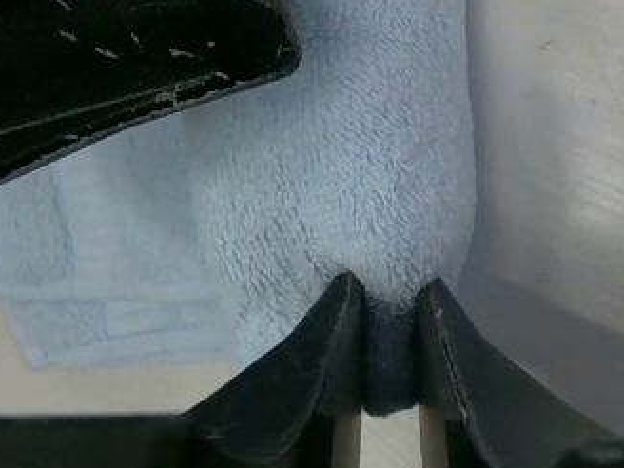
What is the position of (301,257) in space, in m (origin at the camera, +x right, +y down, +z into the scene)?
(-0.002, 0.005, 0.147)

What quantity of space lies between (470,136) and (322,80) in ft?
0.104

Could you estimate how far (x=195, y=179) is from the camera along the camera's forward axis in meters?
0.161

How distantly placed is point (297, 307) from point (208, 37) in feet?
0.200

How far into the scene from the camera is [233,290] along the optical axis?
0.157 meters

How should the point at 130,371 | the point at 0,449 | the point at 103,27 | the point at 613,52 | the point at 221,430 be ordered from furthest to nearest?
1. the point at 130,371
2. the point at 613,52
3. the point at 103,27
4. the point at 221,430
5. the point at 0,449

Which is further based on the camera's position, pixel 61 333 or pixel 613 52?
pixel 61 333

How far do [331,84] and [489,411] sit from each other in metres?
0.079

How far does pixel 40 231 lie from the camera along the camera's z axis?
249mm

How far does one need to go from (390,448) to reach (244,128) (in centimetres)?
8.7

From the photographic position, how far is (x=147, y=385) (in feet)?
0.827

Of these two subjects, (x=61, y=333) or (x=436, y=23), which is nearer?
(x=436, y=23)

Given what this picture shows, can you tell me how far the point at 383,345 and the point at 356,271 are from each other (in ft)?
0.049

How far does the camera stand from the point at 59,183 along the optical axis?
235 millimetres

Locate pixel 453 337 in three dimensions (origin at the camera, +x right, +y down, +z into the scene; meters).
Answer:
(0.020, 0.015, 0.106)

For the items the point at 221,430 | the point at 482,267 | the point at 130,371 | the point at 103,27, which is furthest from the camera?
the point at 130,371

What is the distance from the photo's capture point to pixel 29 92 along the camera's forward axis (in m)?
0.110

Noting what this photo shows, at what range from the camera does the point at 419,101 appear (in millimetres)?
139

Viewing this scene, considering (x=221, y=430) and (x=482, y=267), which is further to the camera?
(x=482, y=267)

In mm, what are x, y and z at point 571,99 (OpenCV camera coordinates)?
(50, -26, 140)

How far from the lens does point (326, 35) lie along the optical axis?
14.2 cm

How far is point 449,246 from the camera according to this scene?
14.2 centimetres

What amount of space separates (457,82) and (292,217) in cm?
4.2
